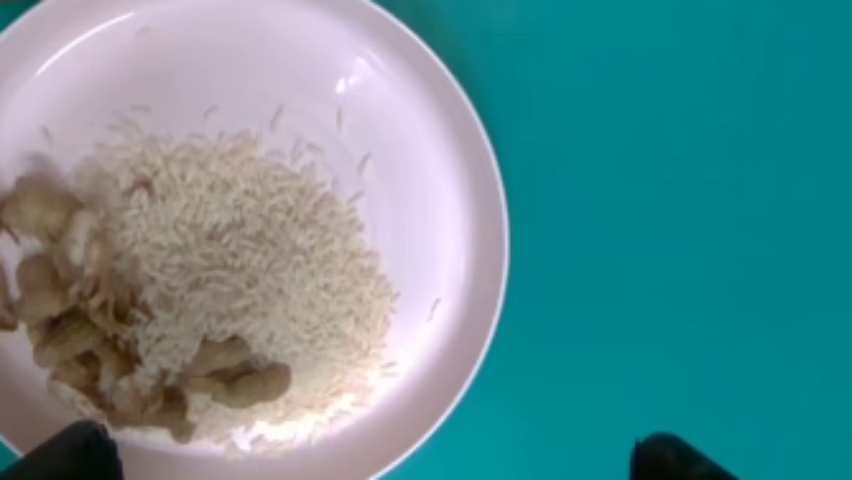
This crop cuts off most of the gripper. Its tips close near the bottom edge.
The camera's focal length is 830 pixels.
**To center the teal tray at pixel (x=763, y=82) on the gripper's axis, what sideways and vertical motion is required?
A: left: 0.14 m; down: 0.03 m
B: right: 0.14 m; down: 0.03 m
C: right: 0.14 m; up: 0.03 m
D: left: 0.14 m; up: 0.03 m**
B

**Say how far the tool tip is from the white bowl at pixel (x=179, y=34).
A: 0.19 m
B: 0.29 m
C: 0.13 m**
A

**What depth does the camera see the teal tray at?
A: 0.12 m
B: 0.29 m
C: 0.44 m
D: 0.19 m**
B

